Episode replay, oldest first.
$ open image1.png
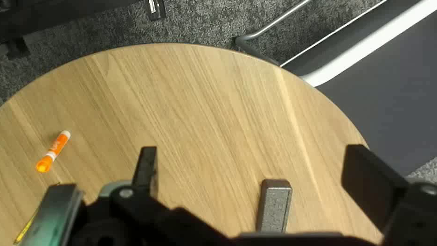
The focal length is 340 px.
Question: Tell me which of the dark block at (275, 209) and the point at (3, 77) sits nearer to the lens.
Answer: The dark block at (275, 209).

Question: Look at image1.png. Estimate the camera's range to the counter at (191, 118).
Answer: 0.614 metres.

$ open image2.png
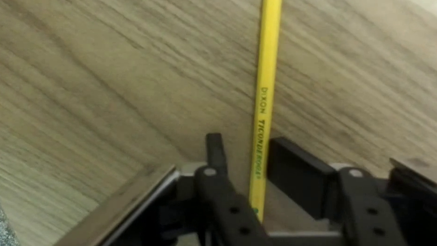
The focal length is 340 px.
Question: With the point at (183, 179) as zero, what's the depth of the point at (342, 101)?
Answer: 0.028 metres.

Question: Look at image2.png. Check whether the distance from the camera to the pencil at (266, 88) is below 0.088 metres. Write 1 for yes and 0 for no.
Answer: 0

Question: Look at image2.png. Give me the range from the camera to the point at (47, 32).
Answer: 0.158 metres.

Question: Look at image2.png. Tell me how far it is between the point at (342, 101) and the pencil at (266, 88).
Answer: 0.034 metres.

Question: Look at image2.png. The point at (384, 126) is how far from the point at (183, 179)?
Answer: 0.091 metres.

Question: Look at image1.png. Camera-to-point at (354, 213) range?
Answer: 0.713 metres.

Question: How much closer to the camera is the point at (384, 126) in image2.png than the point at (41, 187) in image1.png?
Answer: 0.477 metres.

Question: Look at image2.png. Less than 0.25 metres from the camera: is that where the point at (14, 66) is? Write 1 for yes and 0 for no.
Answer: 1

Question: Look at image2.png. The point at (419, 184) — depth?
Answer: 0.118 metres.

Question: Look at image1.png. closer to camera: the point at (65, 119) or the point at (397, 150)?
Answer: The point at (65, 119).

